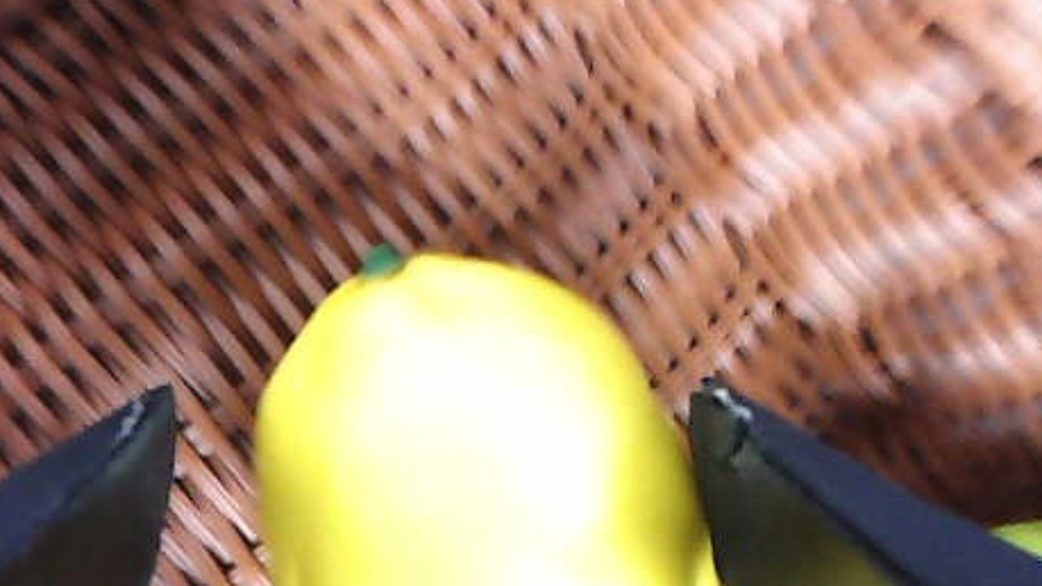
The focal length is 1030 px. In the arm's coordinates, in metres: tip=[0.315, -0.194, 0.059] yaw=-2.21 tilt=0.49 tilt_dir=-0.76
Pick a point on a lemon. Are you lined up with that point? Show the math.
Lemon: pixel (477, 548)
Where the gripper would land: (436, 416)
Error right in the picture: about 0.003 m
Error up in the picture: about -0.013 m
Picture right, in the arm's axes = (cos(yaw), sin(yaw)) = (cos(-2.21), sin(-2.21)) = (-0.597, -0.803)
Picture up, in the arm's axes = (-sin(yaw), cos(yaw)) = (0.803, -0.597)
Move = error right * picture right + error up * picture up = 0.003 * (-0.597, -0.803) + (-0.013) * (0.803, -0.597) = (-0.012, 0.005) m
Target = tip + move = (0.315, -0.194) + (-0.012, 0.005) = (0.303, -0.189) m
Length of the move = sqrt((-0.012)^2 + 0.005^2) = 0.013 m
Lined up (within 0.02 m)? 0.013 < 0.02, so yes
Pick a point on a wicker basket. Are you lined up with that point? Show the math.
Wicker basket: pixel (648, 48)
Where the gripper would land: (436, 416)
Error right in the picture: about 0.037 m
Error up in the picture: about 0.057 m
Picture right, in the arm's axes = (cos(yaw), sin(yaw)) = (cos(-2.21), sin(-2.21)) = (-0.597, -0.803)
Picture up, in the arm's axes = (-sin(yaw), cos(yaw)) = (0.803, -0.597)
Move = error right * picture right + error up * picture up = 0.037 * (-0.597, -0.803) + 0.057 * (0.803, -0.597) = (0.024, -0.064) m
Target = tip + move = (0.315, -0.194) + (0.024, -0.064) = (0.339, -0.258) m
Length of the move = sqrt(0.024^2 + (-0.064)^2) = 0.068 m
Lined up (within 0.02 m)? 0.068 >= 0.02, so no
